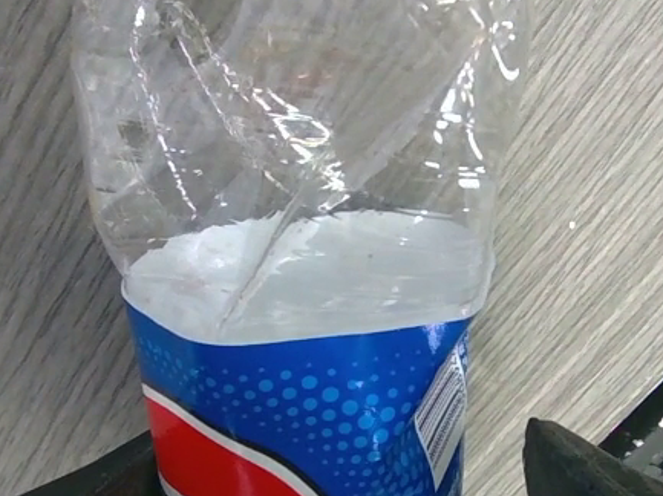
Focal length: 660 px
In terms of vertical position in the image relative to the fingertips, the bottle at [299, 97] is further up.
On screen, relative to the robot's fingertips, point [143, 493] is lower.
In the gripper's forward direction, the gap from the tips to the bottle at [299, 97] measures 24 millimeters.
